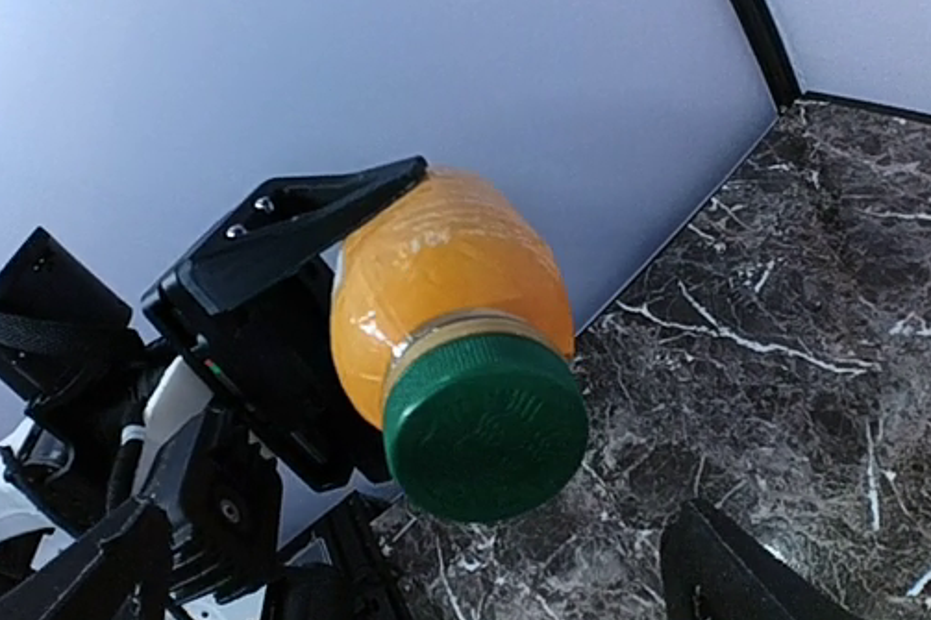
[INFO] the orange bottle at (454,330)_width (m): 0.057
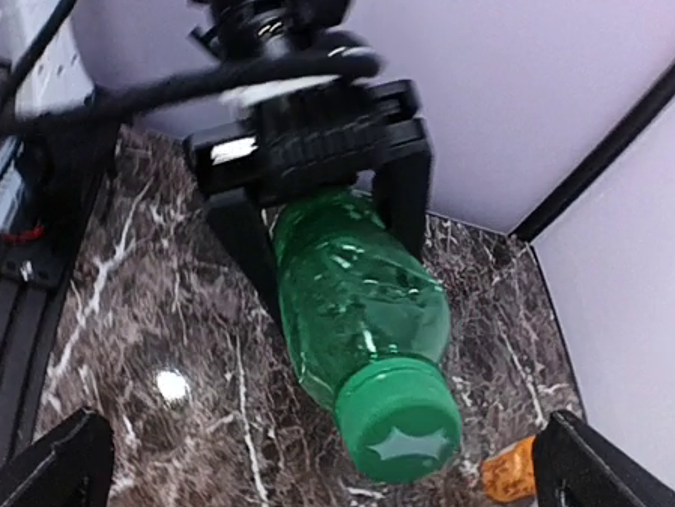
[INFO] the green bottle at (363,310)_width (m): 0.053
